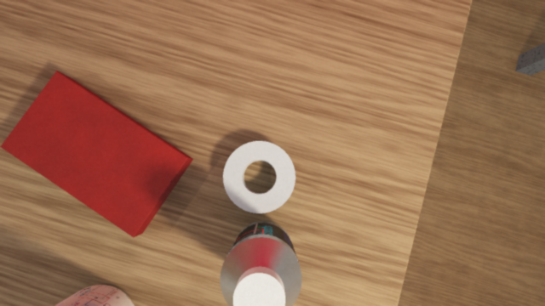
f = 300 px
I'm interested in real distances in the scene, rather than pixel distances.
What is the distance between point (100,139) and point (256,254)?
185 mm.

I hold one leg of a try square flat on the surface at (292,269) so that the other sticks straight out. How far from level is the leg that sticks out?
33°.

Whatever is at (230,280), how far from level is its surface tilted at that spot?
57°.

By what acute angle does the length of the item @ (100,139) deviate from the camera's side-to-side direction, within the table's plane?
33°.

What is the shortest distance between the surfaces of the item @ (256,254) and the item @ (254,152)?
9 mm.

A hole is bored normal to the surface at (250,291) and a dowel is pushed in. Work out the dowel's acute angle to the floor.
90°.

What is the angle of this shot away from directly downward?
5°.

